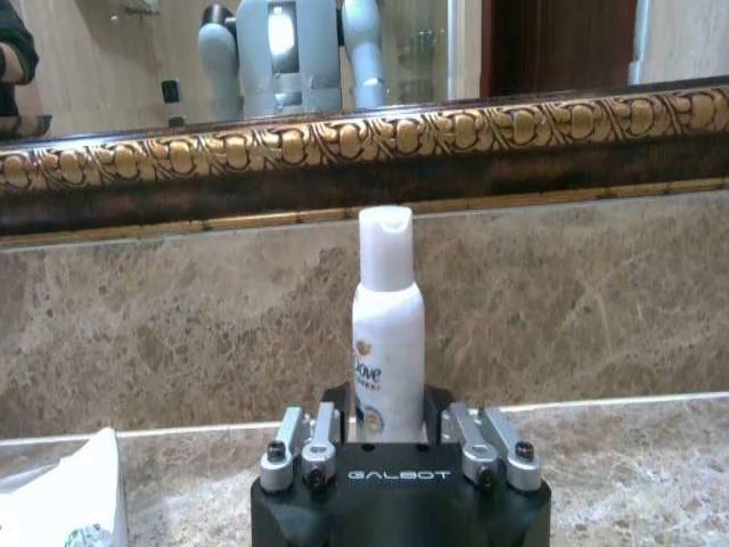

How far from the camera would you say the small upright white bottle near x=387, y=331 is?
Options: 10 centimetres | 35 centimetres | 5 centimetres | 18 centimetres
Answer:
18 centimetres
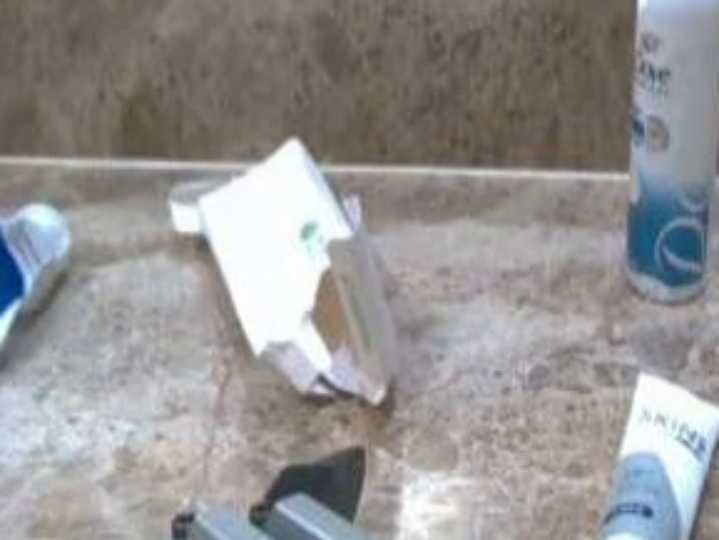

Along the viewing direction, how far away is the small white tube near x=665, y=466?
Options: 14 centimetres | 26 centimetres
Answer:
26 centimetres
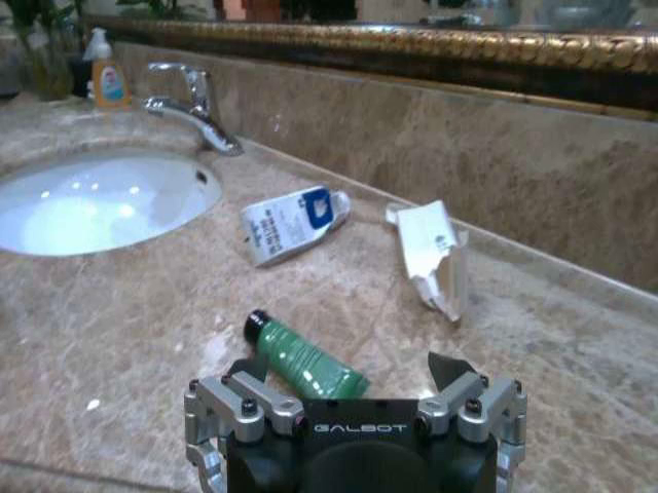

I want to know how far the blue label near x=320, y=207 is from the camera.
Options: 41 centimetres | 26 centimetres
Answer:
41 centimetres
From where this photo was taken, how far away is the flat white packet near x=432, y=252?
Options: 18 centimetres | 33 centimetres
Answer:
33 centimetres
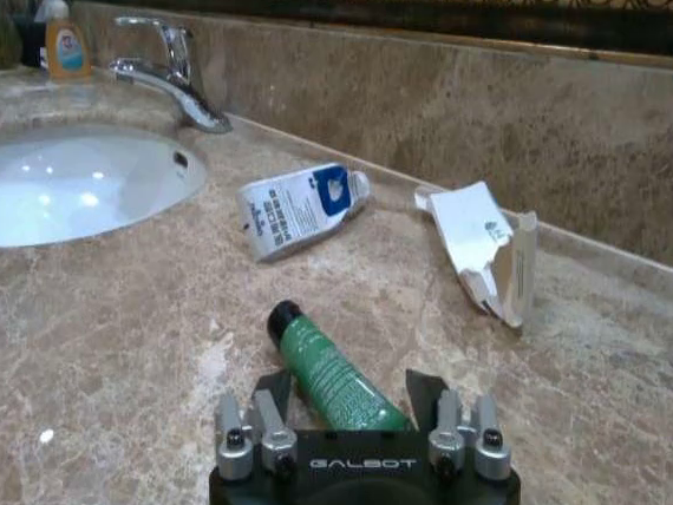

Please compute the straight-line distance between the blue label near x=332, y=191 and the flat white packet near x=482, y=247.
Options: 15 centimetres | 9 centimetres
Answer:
15 centimetres
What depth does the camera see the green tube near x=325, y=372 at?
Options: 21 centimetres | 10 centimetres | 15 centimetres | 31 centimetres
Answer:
21 centimetres
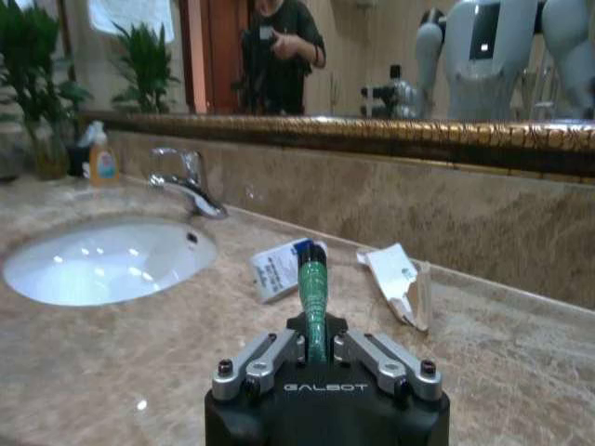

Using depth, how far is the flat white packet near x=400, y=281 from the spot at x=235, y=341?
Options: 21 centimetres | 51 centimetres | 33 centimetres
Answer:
21 centimetres
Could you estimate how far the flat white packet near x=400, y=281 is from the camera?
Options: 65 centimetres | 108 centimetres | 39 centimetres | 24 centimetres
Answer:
39 centimetres
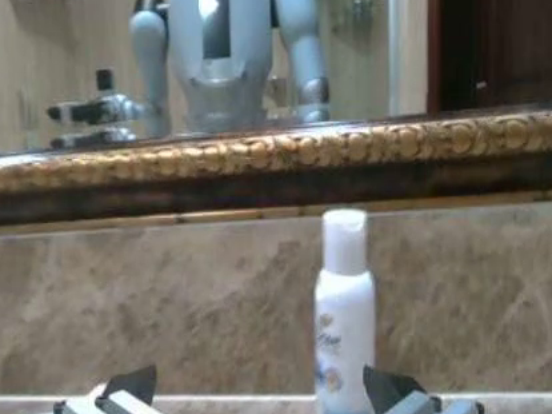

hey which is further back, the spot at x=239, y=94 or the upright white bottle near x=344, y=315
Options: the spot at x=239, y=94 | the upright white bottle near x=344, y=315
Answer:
the spot at x=239, y=94
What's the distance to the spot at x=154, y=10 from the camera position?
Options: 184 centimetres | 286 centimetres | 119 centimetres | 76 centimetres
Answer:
119 centimetres
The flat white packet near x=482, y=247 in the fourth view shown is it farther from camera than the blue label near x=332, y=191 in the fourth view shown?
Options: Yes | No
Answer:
No
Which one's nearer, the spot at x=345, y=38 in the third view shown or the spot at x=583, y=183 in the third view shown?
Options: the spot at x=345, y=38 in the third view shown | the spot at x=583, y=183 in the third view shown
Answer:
the spot at x=583, y=183 in the third view shown
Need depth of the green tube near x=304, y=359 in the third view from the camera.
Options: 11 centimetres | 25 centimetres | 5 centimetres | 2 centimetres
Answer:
25 centimetres
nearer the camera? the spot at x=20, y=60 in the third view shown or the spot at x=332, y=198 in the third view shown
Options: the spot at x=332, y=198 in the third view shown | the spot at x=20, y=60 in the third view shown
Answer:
the spot at x=332, y=198 in the third view shown
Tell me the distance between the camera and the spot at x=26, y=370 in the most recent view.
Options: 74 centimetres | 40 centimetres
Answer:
40 centimetres
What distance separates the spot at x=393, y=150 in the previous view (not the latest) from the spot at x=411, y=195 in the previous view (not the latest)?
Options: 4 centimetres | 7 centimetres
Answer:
7 centimetres
